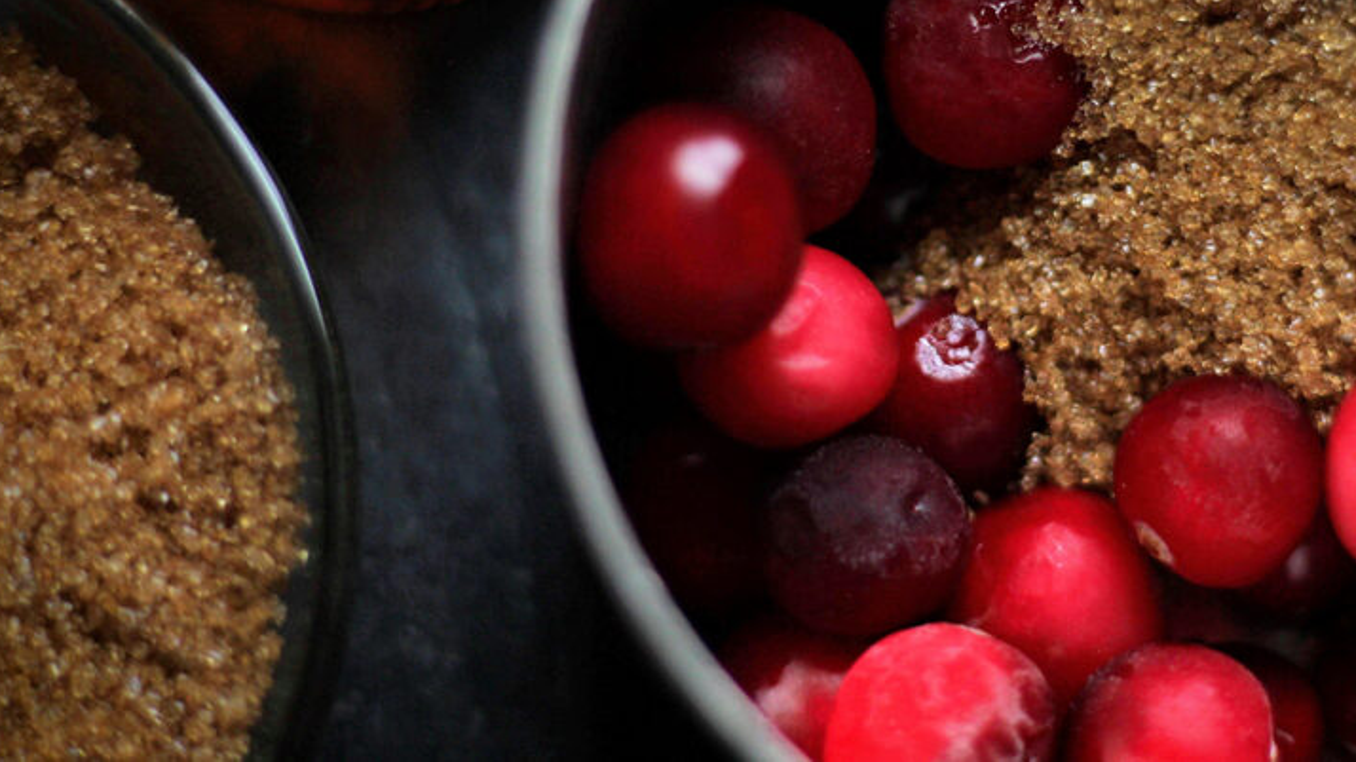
How much farther off is point 424,285 than the dark purple cranberry seen at 865,536 (centimetres)?
3.9 centimeters

How much farther off is point 487,23 than the cranberry seen at 686,227 (centimetres)?
5.0 centimeters

how far is it the cranberry seen at 686,227 to the dark purple cranberry seen at 865,536
Give it in centimetres.
2.8 centimeters

What's the distance between point 487,23 and point 973,464 (centimetres)?
6.4 centimeters

Any idea how far point 424,285 is from point 1260,443 (centimetres)?
8.0 centimeters

